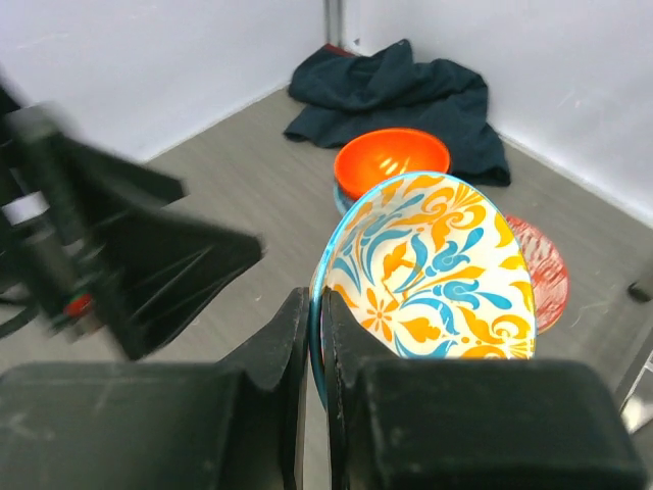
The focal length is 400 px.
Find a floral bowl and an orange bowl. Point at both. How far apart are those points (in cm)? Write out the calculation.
Floral bowl: at (422, 259), depth ≈ 19.4 cm
Orange bowl: at (380, 155), depth ≈ 43.2 cm
Offset across the image ≈ 10.7 cm
Depth offset = 43.2 - 19.4 = 23.8 cm
Distance = √(offset across the image² + depth offset²) = √(10.7² + 23.8²) = 26.1 cm
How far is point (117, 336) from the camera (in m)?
0.15
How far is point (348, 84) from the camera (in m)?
0.60
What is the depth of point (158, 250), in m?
0.16
